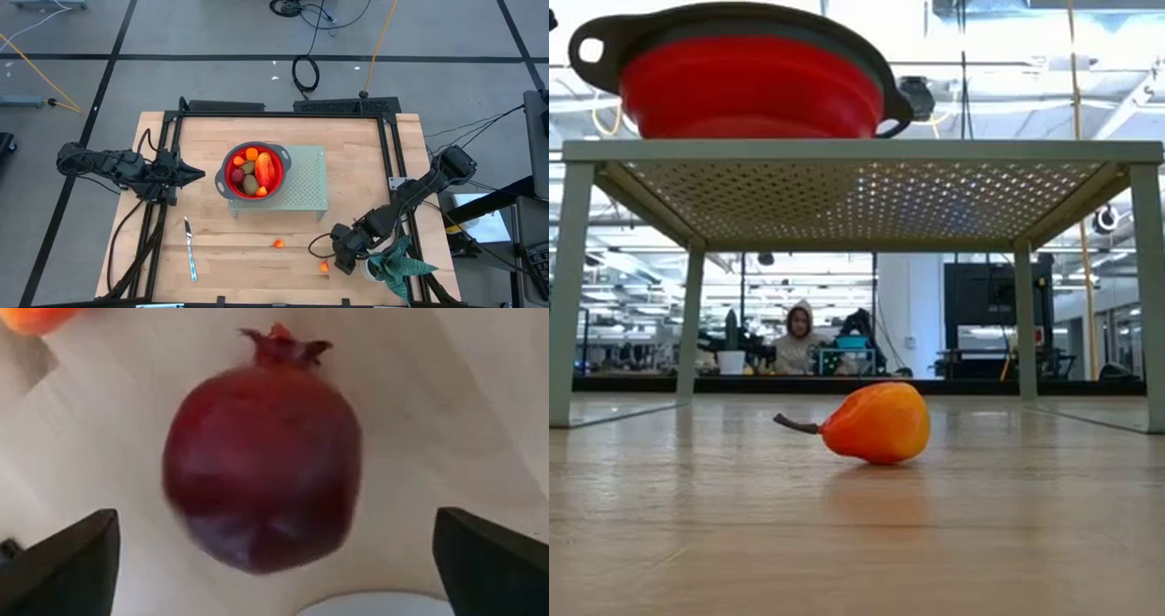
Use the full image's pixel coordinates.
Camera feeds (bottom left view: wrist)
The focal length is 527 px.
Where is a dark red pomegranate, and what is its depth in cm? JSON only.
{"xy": [261, 469], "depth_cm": 9.8}
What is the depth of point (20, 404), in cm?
16.5
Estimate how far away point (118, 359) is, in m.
0.145
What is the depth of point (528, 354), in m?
0.109
